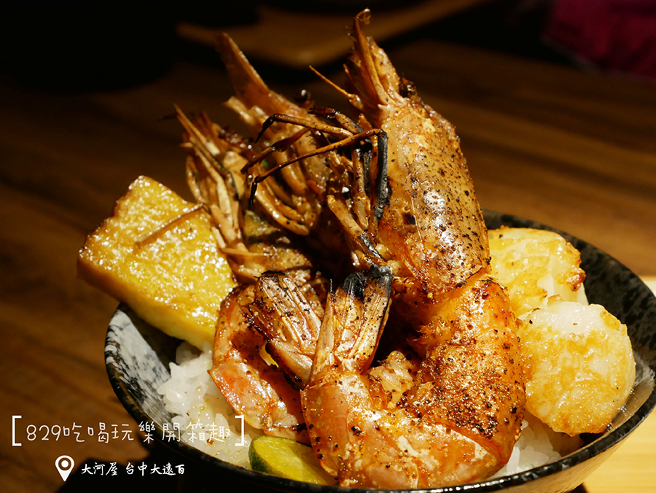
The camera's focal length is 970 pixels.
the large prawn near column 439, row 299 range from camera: 0.270 m
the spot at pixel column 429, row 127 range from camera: 0.300 m
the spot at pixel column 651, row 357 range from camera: 0.279 m
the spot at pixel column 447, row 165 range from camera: 0.294 m
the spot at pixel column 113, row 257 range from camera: 0.298 m
